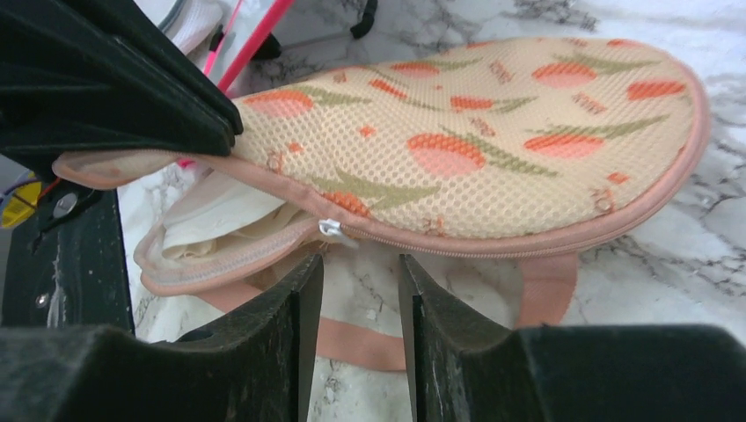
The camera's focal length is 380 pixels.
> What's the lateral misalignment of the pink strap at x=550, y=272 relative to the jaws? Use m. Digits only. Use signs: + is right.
+0.072
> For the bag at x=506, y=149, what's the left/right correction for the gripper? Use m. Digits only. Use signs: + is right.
+0.057
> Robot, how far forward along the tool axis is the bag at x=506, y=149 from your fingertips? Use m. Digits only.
0.030
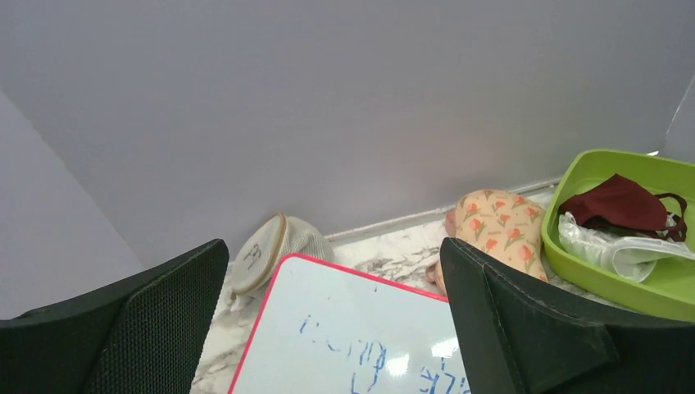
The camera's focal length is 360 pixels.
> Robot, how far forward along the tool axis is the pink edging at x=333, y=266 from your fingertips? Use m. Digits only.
0.152
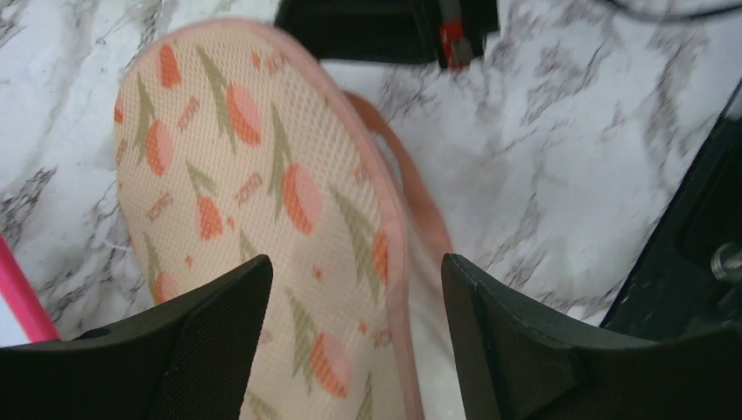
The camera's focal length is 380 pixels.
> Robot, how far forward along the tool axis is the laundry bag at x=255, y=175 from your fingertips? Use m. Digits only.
0.046
